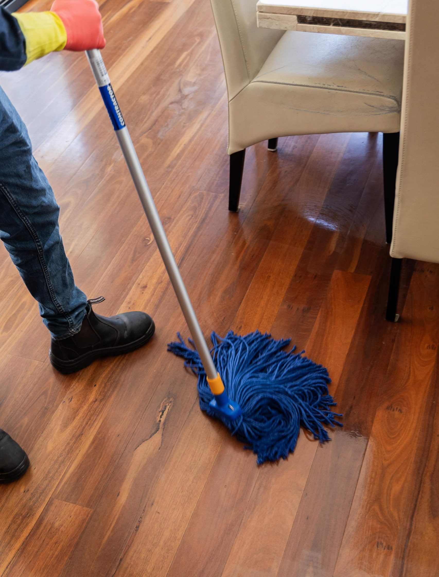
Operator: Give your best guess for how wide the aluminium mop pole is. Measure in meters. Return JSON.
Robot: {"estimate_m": 0.02}
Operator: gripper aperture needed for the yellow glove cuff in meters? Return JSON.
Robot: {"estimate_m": 0.10}
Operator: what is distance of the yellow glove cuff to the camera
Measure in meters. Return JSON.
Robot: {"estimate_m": 1.83}
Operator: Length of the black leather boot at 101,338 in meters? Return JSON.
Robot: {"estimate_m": 0.31}
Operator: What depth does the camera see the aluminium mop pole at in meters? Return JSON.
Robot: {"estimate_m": 2.07}
